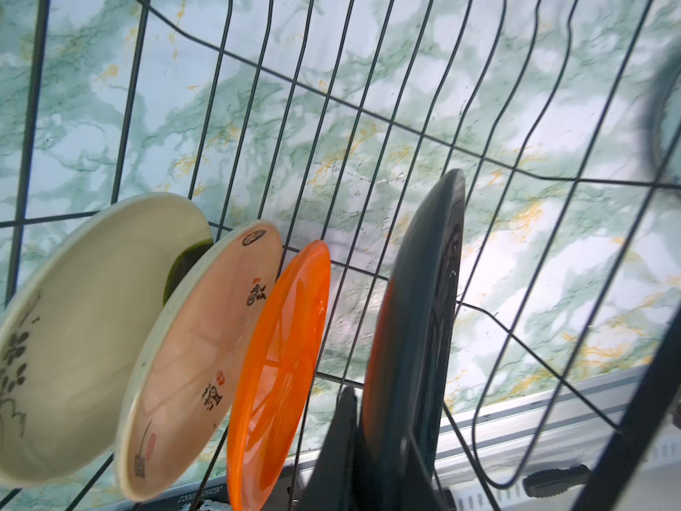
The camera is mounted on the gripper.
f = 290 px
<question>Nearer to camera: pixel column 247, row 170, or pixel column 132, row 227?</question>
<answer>It's pixel column 132, row 227.</answer>
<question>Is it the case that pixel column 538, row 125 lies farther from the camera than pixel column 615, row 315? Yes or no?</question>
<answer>no</answer>
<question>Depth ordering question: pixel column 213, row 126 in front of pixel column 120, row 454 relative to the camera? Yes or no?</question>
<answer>no</answer>
